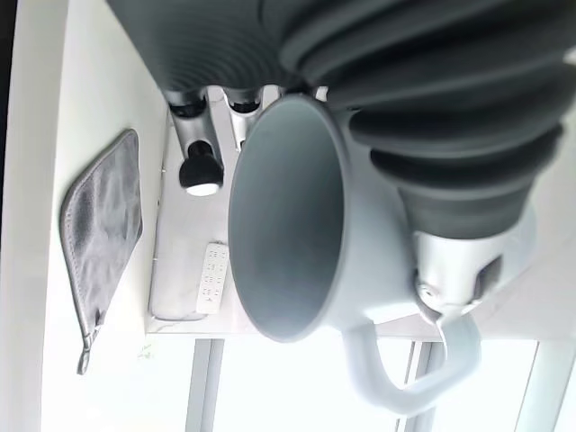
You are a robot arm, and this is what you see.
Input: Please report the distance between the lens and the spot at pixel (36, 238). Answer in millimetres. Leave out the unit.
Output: 250
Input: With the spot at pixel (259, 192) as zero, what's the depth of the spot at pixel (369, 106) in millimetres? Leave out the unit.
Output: -65
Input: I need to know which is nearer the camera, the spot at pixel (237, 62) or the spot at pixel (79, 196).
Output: spot at pixel (237, 62)
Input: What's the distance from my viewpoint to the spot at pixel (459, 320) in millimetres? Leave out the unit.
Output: 99
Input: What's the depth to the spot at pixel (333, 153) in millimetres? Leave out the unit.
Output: 112
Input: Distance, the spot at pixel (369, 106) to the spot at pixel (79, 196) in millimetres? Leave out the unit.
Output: 318
